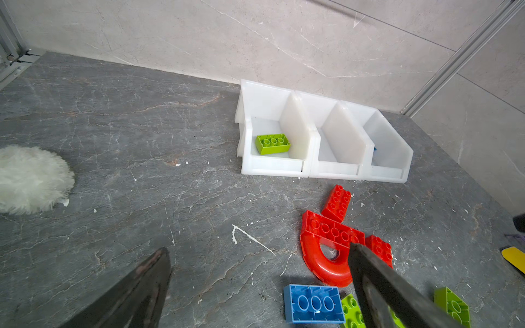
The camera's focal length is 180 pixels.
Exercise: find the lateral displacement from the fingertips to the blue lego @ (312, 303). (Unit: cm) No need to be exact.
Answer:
6 centimeters right
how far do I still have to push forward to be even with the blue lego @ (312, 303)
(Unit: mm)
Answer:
about 57 millimeters
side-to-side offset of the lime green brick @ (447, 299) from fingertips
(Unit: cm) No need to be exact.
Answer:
26 centimeters right
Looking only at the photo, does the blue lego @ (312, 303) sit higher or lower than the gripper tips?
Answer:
lower
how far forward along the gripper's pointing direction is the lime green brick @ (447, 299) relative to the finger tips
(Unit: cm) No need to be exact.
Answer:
about 8 centimeters
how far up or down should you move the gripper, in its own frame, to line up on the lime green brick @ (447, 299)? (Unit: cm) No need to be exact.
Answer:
20 centimeters down
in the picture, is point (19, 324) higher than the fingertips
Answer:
no
